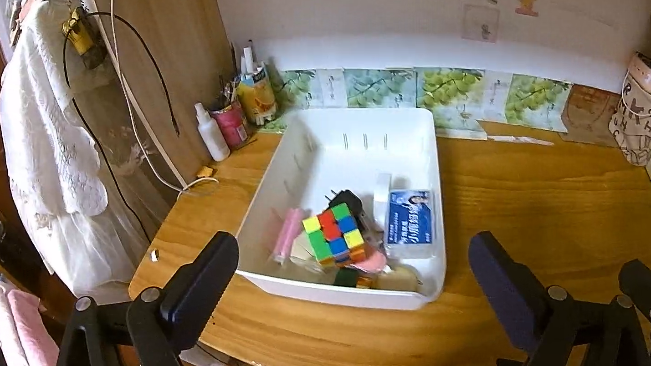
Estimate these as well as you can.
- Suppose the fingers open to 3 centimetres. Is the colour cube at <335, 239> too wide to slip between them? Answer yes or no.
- yes
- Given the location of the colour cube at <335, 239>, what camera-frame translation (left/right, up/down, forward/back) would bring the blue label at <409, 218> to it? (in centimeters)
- left by 8.9 centimetres, down by 1.4 centimetres, back by 3.7 centimetres
